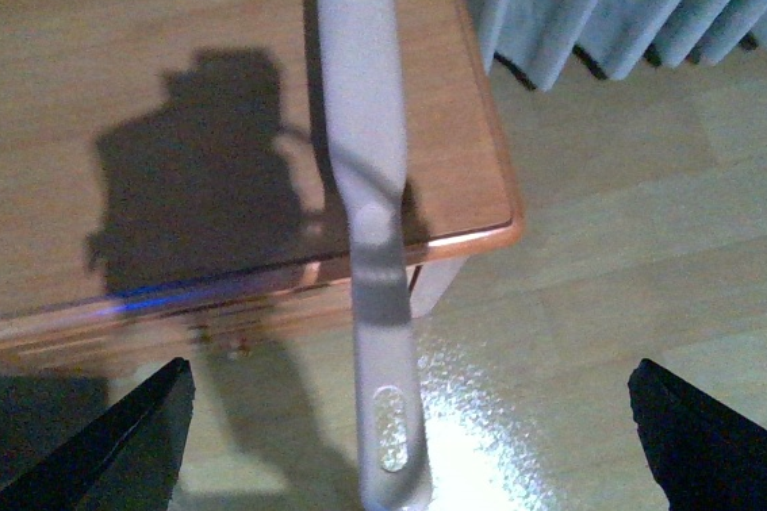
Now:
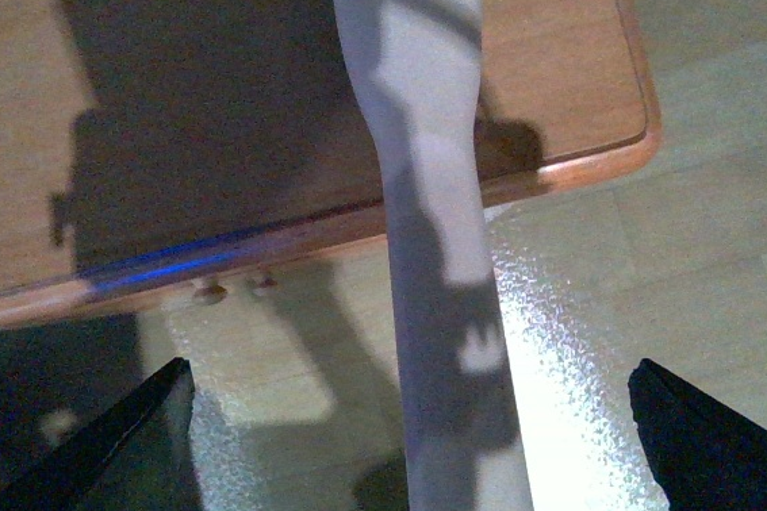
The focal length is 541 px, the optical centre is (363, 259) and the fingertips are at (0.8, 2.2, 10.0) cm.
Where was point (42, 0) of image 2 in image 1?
[111, 120]
